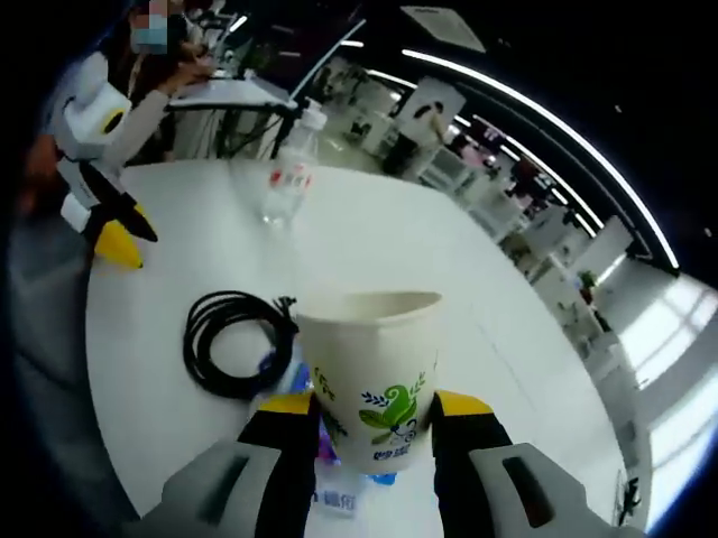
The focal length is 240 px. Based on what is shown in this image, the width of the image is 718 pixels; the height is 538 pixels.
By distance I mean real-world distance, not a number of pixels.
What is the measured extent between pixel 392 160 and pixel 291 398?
350.1 centimetres

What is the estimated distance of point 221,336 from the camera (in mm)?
191

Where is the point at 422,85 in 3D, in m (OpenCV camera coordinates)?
(0.974, -3.579, 3.197)

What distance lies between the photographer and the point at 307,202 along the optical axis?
1.383 ft

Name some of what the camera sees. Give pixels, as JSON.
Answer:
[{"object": "white table", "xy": [449, 291]}]

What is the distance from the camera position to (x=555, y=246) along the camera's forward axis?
6.829ft

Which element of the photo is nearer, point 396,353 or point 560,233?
point 396,353

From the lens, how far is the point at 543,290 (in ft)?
8.273

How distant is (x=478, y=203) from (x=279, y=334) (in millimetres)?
2838

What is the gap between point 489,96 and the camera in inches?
115.55

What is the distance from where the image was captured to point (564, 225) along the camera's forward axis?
1.927 meters

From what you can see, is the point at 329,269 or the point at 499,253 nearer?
the point at 329,269

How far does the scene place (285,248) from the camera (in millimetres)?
314

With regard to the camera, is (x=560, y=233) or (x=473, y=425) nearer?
(x=473, y=425)

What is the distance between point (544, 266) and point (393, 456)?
329.8cm

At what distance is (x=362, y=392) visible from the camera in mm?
71

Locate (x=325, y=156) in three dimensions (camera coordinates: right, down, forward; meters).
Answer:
(-0.552, -1.560, 2.673)

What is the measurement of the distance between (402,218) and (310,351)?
0.541 meters
